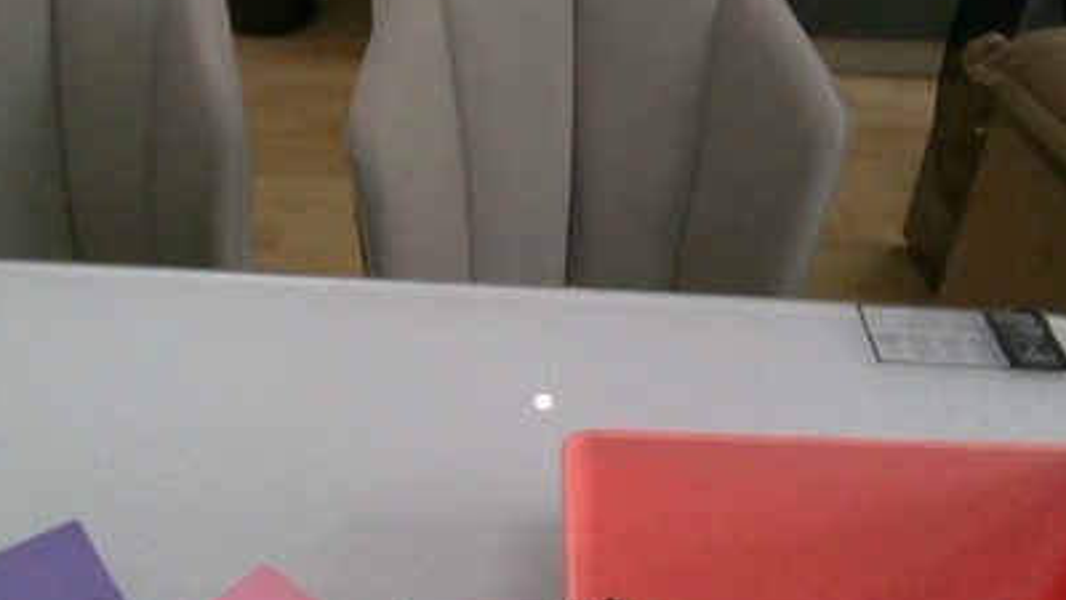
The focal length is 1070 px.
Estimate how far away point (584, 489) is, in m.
0.474
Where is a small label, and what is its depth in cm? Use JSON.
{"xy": [928, 337], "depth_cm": 74.6}
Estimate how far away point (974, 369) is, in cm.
72.6
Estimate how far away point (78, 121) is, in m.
1.013
